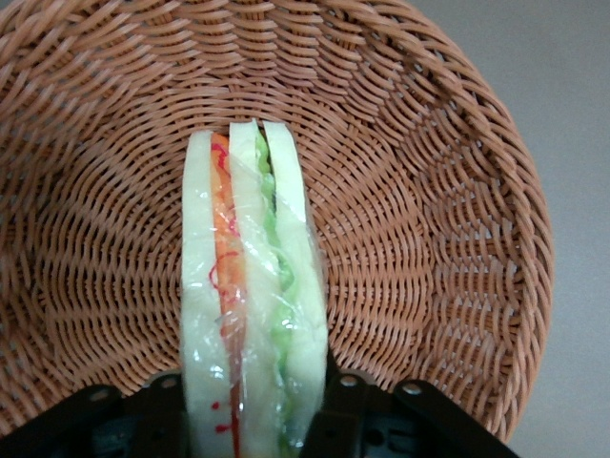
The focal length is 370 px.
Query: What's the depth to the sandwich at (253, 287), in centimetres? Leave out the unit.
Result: 12.4
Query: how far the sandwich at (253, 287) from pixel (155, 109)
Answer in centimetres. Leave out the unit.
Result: 12.1
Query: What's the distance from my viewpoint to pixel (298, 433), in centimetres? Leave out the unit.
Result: 12.0
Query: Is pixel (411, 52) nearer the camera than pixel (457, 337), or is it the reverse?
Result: pixel (411, 52)
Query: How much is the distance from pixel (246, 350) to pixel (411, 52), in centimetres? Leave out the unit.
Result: 13.4
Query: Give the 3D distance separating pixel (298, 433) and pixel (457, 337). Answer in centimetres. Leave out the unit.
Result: 11.5
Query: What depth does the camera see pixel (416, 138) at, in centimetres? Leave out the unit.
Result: 18.6
